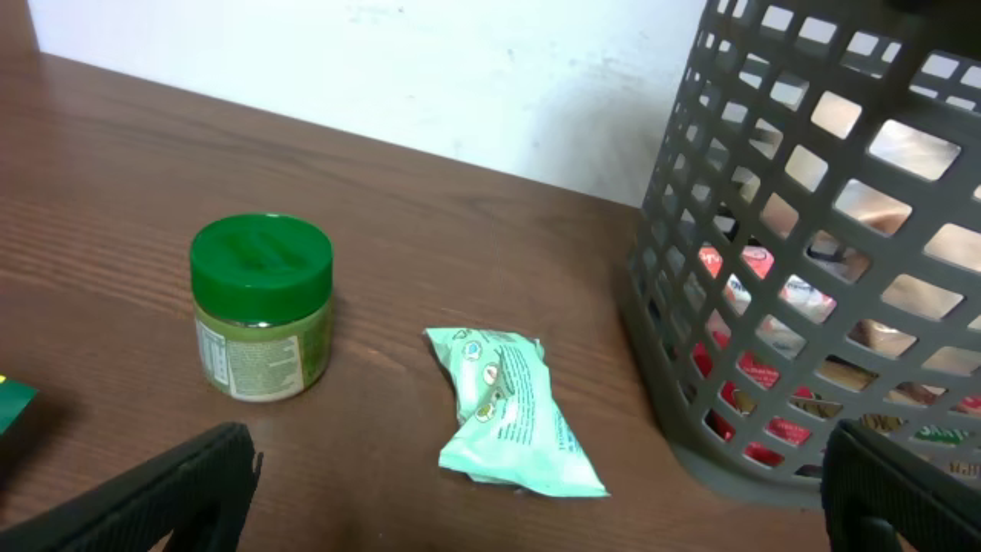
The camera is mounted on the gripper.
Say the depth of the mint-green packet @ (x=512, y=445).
24.0 centimetres
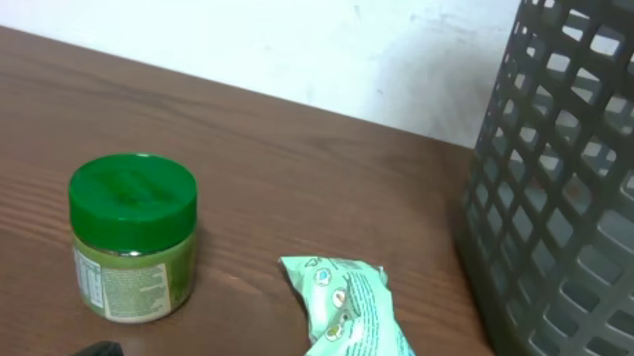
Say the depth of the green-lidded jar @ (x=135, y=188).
24.4 centimetres
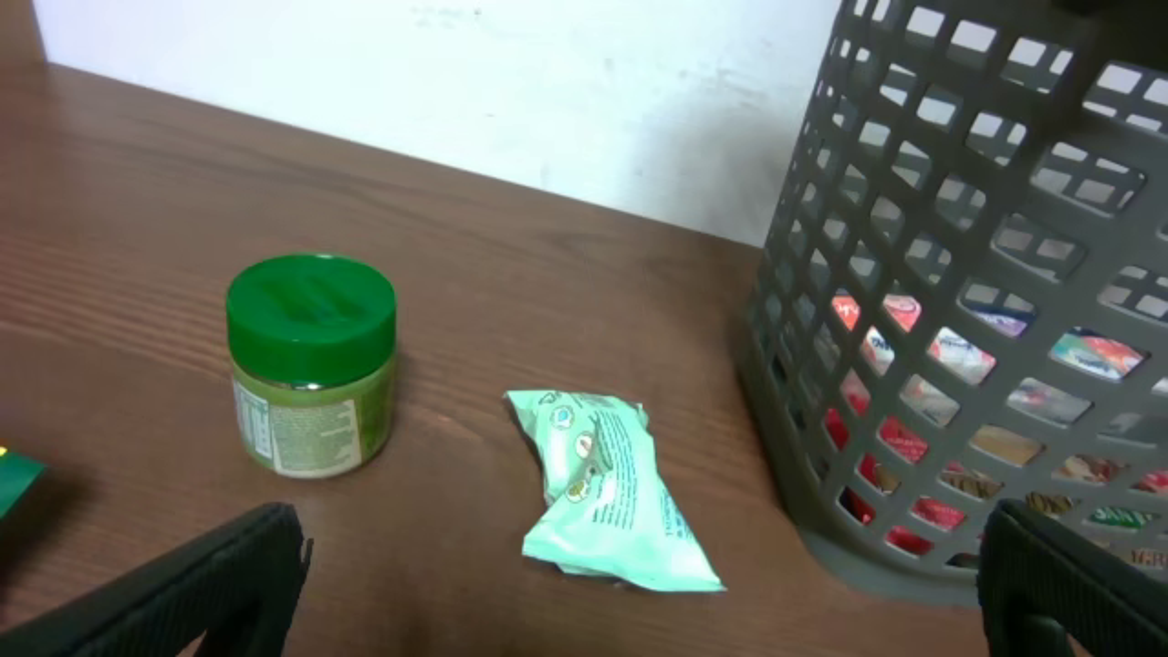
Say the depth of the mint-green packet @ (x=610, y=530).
24.0 centimetres
